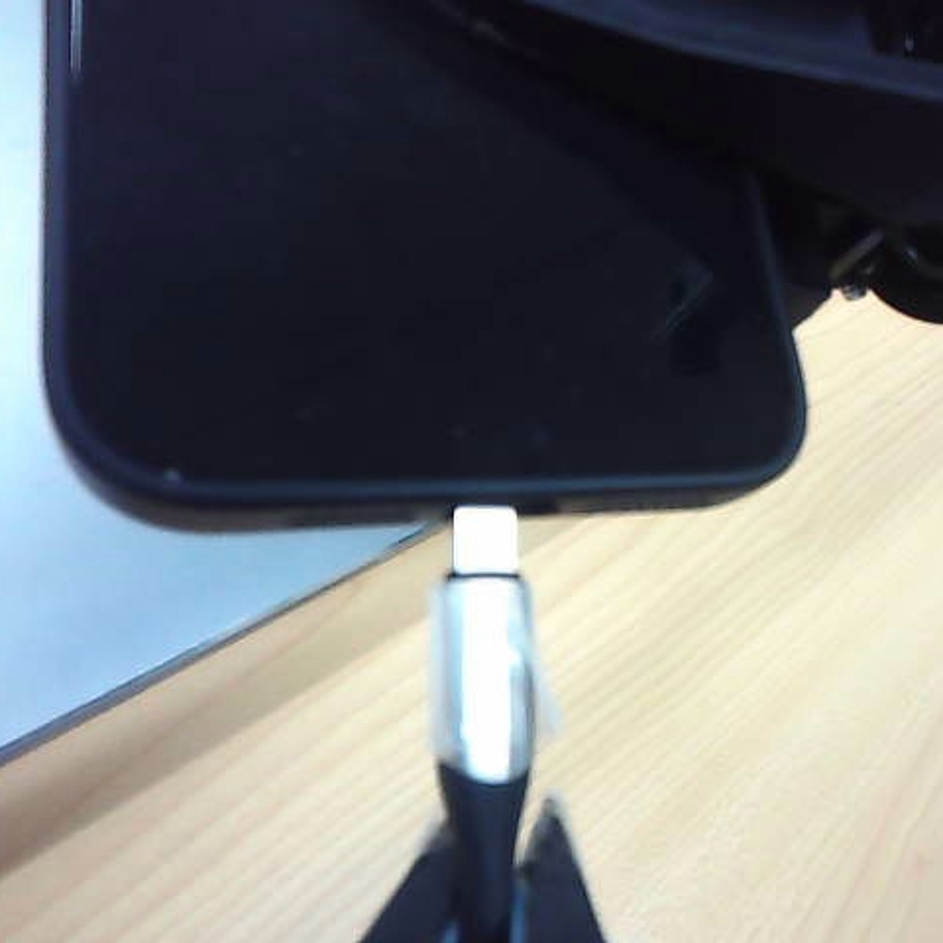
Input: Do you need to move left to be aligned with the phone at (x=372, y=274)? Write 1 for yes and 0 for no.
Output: 1
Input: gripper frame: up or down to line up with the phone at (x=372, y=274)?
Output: up
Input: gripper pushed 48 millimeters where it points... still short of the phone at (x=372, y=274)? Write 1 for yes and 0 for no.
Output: 0
